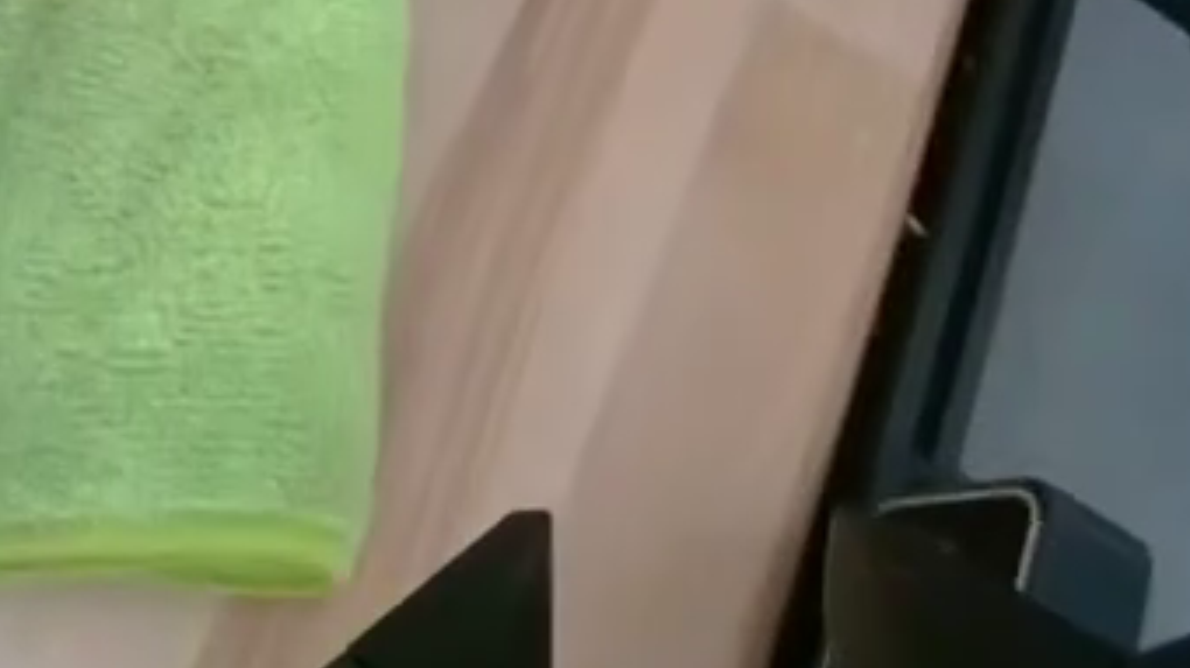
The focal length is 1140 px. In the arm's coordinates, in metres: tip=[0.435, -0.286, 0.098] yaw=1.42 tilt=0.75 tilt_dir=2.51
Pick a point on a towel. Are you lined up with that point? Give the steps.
Towel: pixel (85, 197)
Spot straight below the gripper: (419, 644)
Error right in the image ~ -0.060 m
Error up in the image ~ 0.061 m
Image right, in the arm's axes = (cos(yaw), sin(yaw)) = (cos(1.42), sin(1.42)) = (0.150, 0.989)
Image up, in the arm's axes = (-sin(yaw), cos(yaw)) = (-0.989, 0.150)
Move = error right * image right + error up * image up = -0.060 * (0.150, 0.989) + 0.061 * (-0.989, 0.150) = (-0.069, -0.050) m
Goal = tip + move = (0.435, -0.286) + (-0.069, -0.050) = (0.366, -0.336) m
Distance to move = sqrt((-0.069)**2 + (-0.050)**2) = 0.085 m
Lined up (within 0.02 m)? 0.085 >= 0.02, so no
